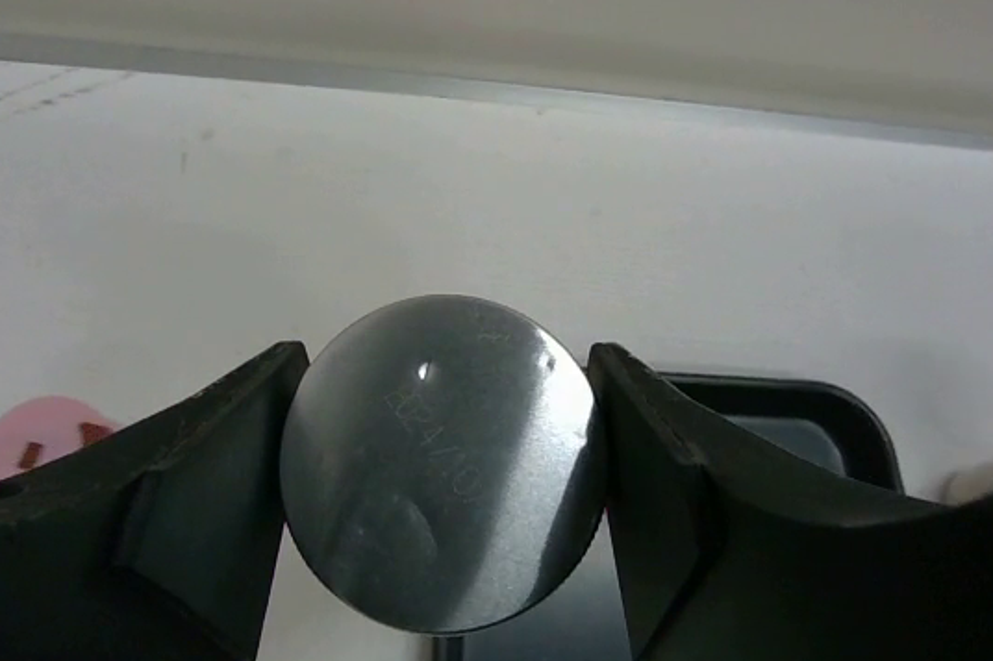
Input: Not the length, the width: how wide is the silver-capped condiment bottle at (441, 460)? [mm] Format: JSON
Output: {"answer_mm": 56}
Input: what depth is the silver-capped condiment bottle at (441, 460) at
[mm] Format: JSON
Output: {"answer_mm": 121}
Input: Depth estimate for the black tray at (817, 415), please. [mm] Format: JSON
Output: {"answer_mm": 399}
Input: What's the distance between the black tray at (817, 415) and the silver-capped condiment bottle at (441, 460)? [mm] Format: JSON
Output: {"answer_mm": 345}
